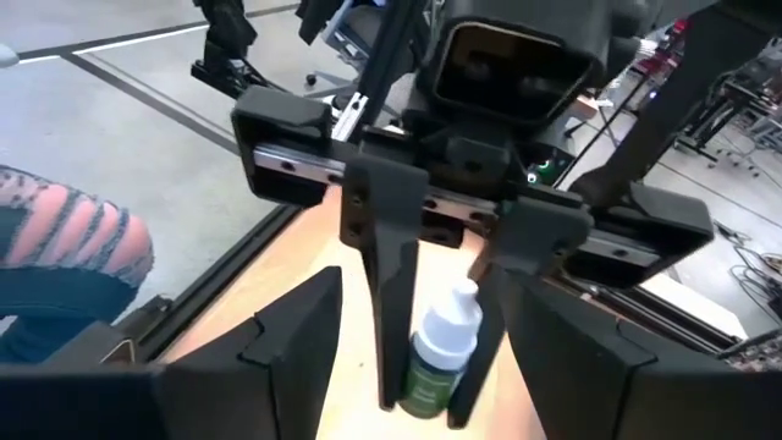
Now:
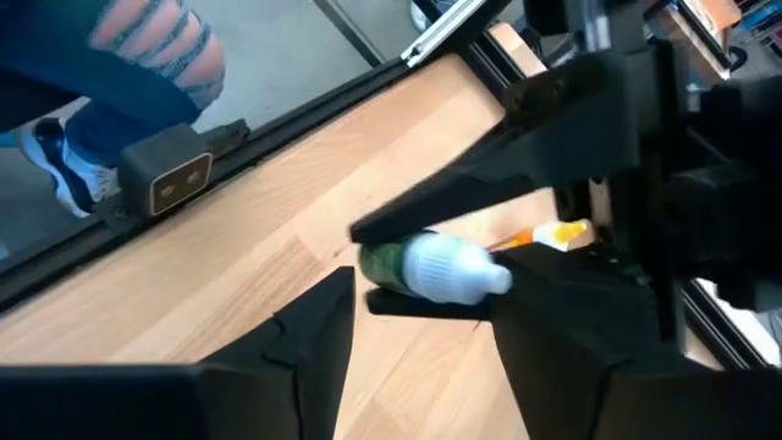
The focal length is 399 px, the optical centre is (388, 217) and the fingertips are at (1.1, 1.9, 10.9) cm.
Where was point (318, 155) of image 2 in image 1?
[245, 298]
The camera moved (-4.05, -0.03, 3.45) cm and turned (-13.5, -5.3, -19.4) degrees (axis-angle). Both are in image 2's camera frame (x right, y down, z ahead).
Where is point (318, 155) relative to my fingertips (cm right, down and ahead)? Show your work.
Match in image 1: (245, 298)
Lens distortion: small
Without the rotation = (245, 298) rotated by (13.5, 5.3, 19.4) degrees = (283, 160)
Disparity in x = 283 - 318 = -35 px
Pixels from centre = 283 - 388 = -105 px
Depth = (focal length * move right - pixels from centre * move ahead) / disparity = (399 * (-4.05) - (-105) * 3.45) / (-35) = (-1615.95 - (-362.25)) / (-35) = -1253.7 / (-35) = 35.8 cm
Right of the camera = (x - centre x) * depth / focal length = (318 - 388) * 35.8 / 399 = -6.3 cm
Down from the camera = (y - centre y) * depth / focal length = (155 - 217) * 35.8 / 399 = -5.6 cm
From the fingertips = (right, down, depth) - fingertips = (-6.3, -5.6, 35.8) - (1.1, 1.9, 10.9) = (-7.4, -7.5, 24.9) cm
Between the fingers? no
